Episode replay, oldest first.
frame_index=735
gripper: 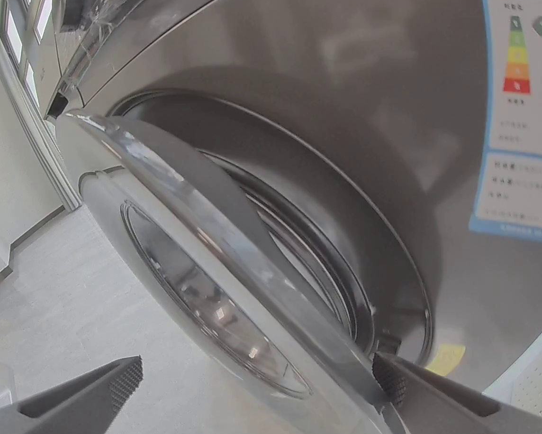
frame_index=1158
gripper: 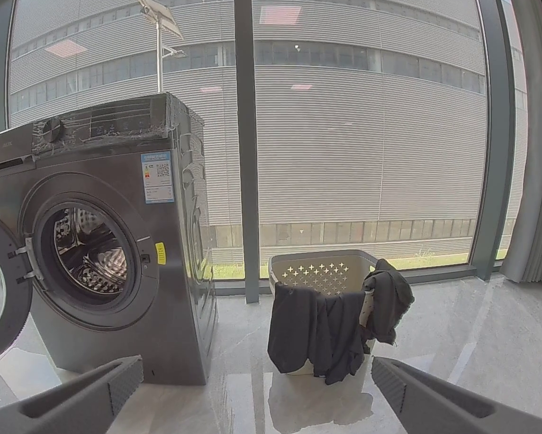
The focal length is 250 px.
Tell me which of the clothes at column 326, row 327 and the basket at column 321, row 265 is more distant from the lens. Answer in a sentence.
It would be the basket.
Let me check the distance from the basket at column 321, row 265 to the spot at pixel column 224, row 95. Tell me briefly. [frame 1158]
Best guess: 0.857 meters.
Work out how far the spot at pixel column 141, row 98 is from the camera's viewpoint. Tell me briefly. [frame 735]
Depth: 0.157 meters.
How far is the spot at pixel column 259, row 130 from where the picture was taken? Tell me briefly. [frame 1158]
About 1.125 meters.
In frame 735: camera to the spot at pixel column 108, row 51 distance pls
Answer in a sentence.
That's 0.138 meters.
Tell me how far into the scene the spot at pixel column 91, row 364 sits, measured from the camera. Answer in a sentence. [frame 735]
That's 0.728 meters.
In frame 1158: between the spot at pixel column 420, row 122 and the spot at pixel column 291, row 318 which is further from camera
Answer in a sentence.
The spot at pixel column 420, row 122 is the farther one.
